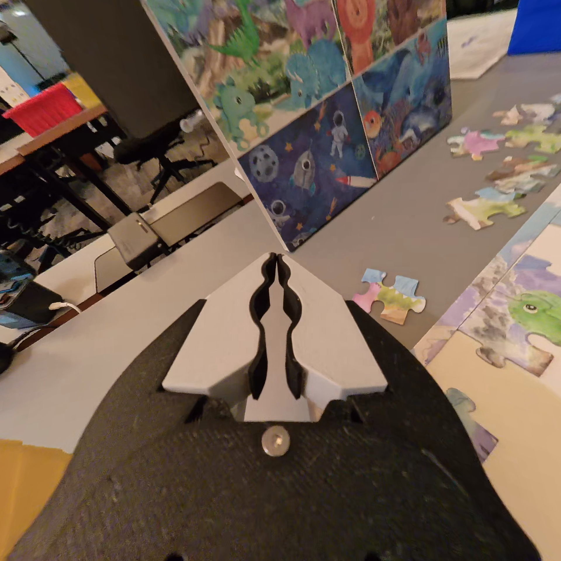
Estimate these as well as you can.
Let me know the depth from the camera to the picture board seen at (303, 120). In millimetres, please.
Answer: 230mm
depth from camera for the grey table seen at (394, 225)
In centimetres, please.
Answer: 25.2cm
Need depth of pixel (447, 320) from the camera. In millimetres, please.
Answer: 182mm
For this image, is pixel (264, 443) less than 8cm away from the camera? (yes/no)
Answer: yes
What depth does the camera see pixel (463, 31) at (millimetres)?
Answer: 493mm
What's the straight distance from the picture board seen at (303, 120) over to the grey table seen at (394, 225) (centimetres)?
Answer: 14.1cm
